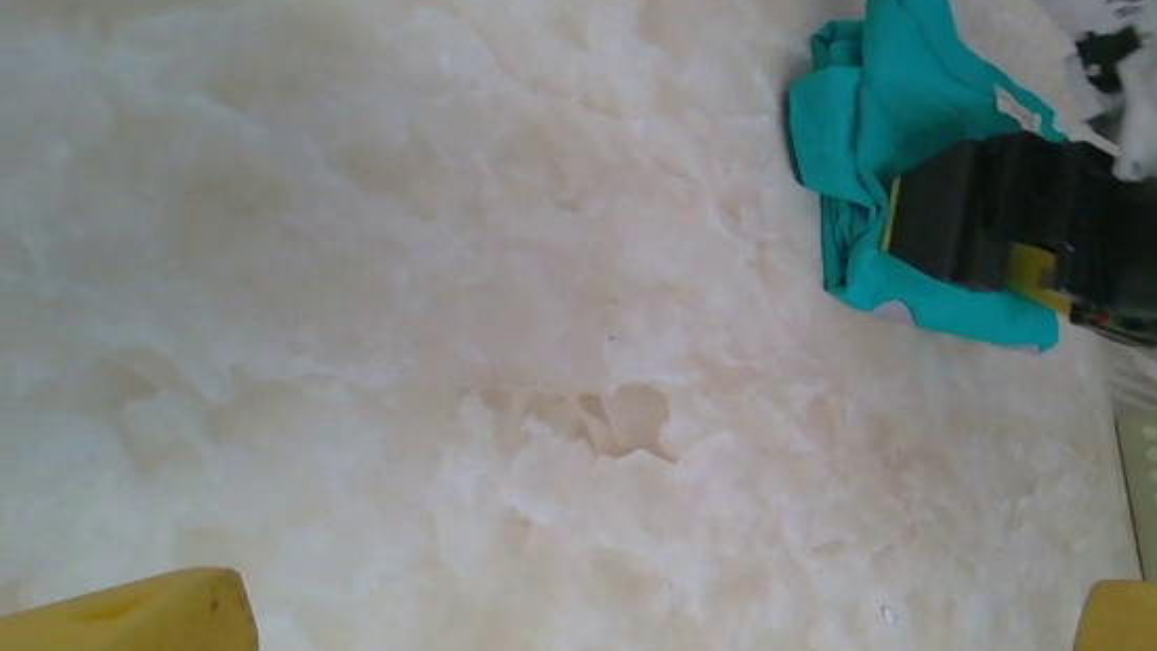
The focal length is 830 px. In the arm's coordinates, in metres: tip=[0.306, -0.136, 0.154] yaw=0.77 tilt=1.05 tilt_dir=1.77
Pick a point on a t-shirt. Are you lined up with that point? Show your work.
T-shirt: at (903, 91)
Going straight down, the gripper lands at: (244, 620)
Error right in the picture: about 0.228 m
Error up in the picture: about 0.232 m
Picture right, in the arm's axes = (cos(yaw), sin(yaw)) = (cos(0.77), sin(0.77)) = (0.718, 0.696)
Picture up, in the arm's axes = (-sin(yaw), cos(yaw)) = (-0.696, 0.718)
Move = error right * picture right + error up * picture up = 0.228 * (0.718, 0.696) + 0.232 * (-0.696, 0.718) = (0.002, 0.325) m
Goal = tip + move = (0.306, -0.136) + (0.002, 0.325) = (0.308, 0.189) m
Distance to move = sqrt(0.002^2 + 0.325^2) = 0.325 m
Lined up (within 0.02 m)? 0.325 >= 0.02, so no
